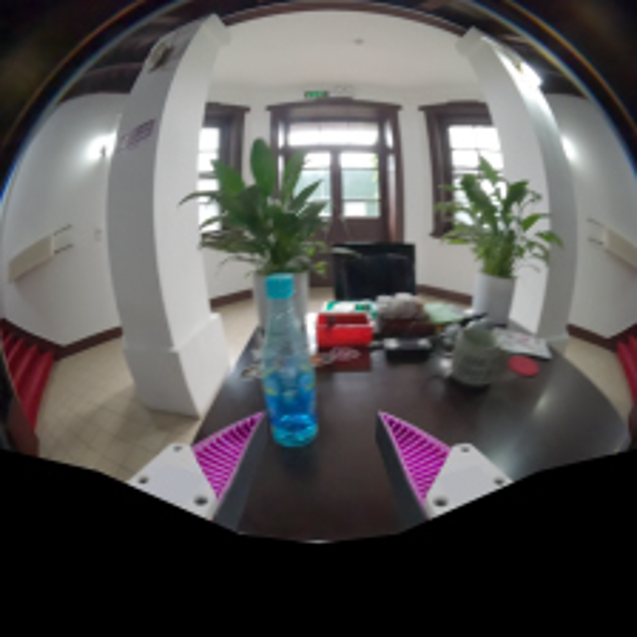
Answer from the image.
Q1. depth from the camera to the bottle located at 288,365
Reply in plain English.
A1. 27.8 centimetres or so.

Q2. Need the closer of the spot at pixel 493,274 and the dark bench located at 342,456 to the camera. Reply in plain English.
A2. Closer: the dark bench located at 342,456

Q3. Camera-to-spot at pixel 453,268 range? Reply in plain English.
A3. 323.5 centimetres, roughly.

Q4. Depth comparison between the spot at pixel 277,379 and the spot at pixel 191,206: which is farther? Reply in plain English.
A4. The spot at pixel 191,206 is the farther one.

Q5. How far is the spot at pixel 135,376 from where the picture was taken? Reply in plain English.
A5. 129.4 centimetres from the camera.

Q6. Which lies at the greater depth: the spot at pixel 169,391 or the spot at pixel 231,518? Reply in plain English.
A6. The spot at pixel 169,391, by depth.

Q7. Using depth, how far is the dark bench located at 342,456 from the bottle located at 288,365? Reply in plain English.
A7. Best guess: 16.2 centimetres.

